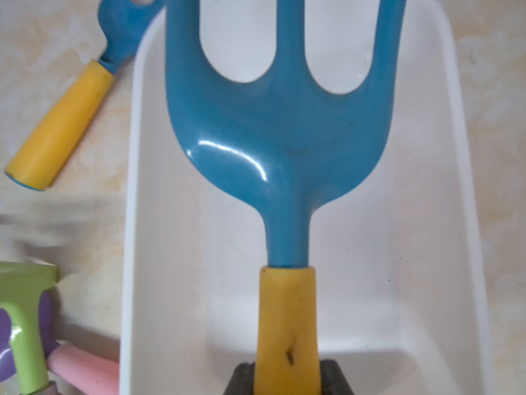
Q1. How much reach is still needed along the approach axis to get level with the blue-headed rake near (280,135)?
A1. 3.2 cm ahead.

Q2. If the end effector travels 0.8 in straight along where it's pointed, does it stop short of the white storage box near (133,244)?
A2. Yes.

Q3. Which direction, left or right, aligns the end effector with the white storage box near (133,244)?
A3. Left for the white storage box near (133,244).

